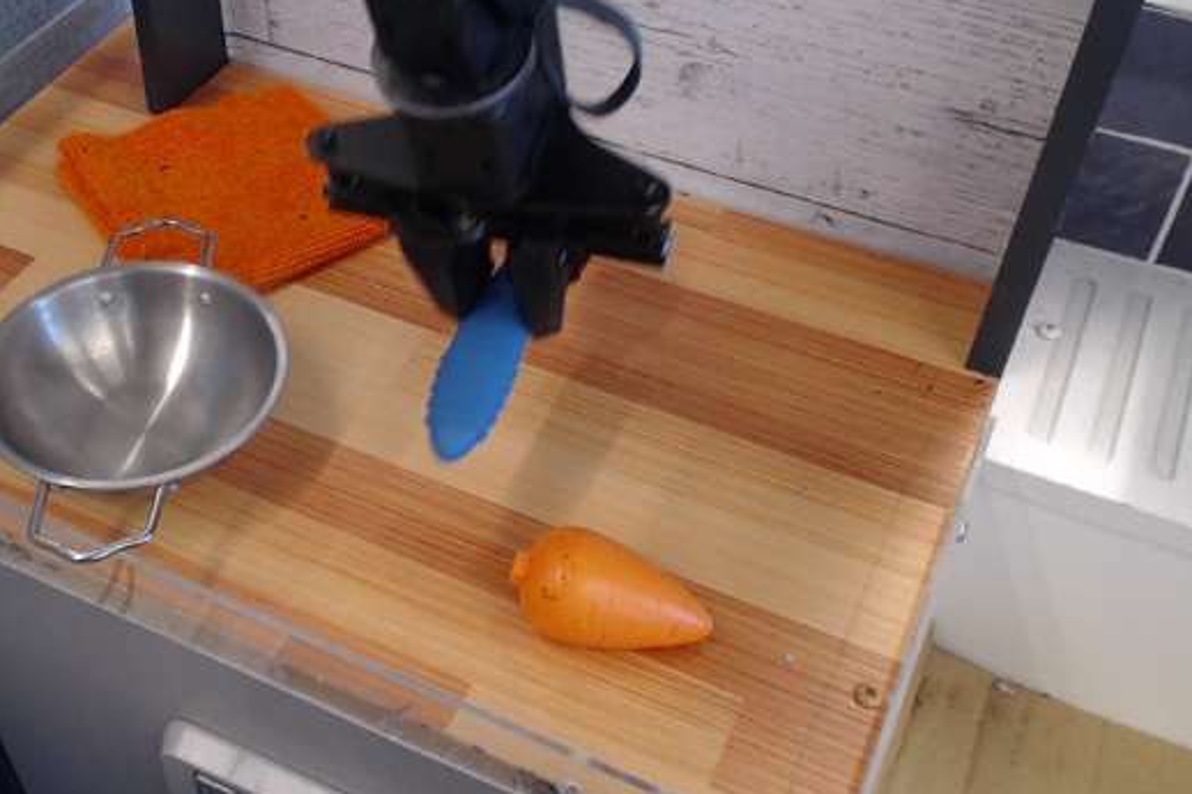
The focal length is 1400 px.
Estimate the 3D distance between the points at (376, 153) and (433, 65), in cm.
6.1
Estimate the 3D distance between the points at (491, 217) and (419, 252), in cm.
2.3
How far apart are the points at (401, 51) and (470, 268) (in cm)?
10.4
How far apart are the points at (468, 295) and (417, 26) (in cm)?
12.2
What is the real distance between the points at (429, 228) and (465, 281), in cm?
3.5
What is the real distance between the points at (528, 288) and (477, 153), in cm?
5.6
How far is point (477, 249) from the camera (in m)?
0.426
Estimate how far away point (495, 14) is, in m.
0.322
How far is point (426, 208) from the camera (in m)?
0.391
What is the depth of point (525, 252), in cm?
38.2
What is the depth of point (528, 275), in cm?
39.0
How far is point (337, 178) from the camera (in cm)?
40.0
